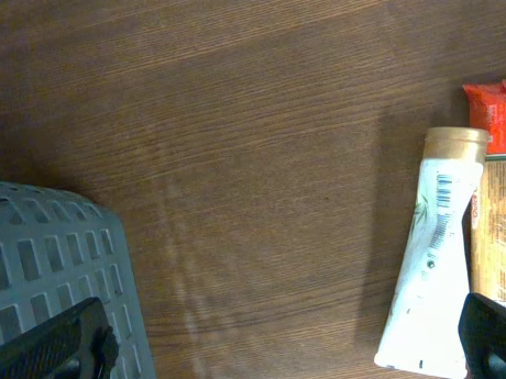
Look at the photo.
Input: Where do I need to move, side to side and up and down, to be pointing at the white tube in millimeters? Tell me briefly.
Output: Go 117 mm to the right and 188 mm down.
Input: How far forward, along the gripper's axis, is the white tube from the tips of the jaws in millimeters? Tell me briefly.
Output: That'd be 146 mm.
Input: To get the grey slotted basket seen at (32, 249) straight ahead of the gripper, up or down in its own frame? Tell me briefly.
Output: It's down in the gripper's frame.
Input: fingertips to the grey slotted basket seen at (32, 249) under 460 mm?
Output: yep
